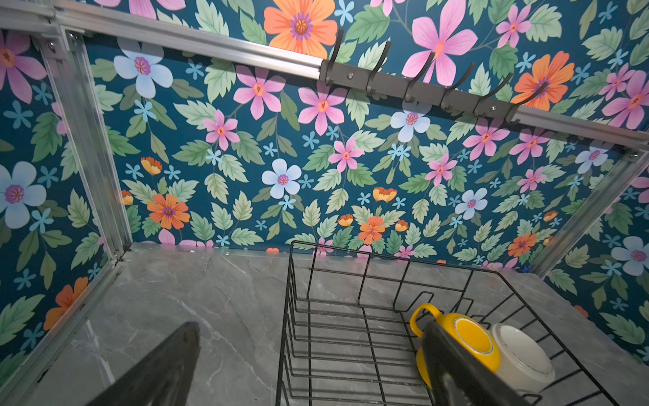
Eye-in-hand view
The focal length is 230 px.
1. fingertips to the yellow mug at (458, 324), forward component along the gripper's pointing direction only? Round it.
That'd be 16 centimetres.
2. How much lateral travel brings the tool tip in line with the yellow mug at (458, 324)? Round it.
Roughly 22 centimetres right.
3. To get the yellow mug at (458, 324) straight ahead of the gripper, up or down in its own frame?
Go down.
